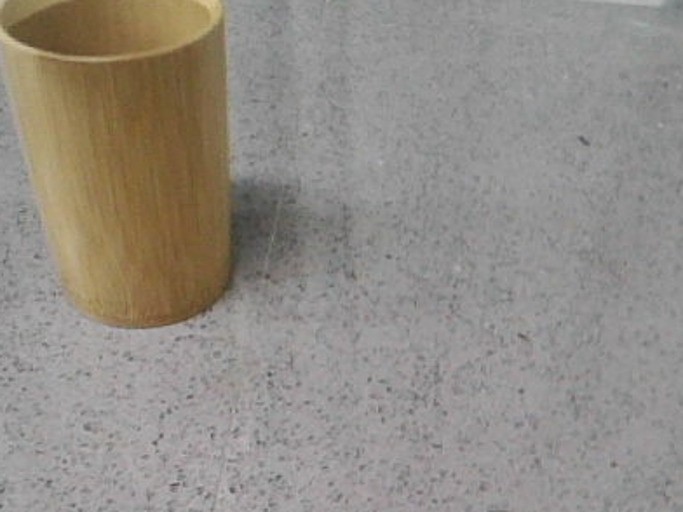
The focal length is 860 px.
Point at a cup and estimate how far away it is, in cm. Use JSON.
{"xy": [126, 169], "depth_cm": 31.5}
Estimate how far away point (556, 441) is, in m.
0.35
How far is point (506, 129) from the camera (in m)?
0.51
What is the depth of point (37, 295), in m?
0.39
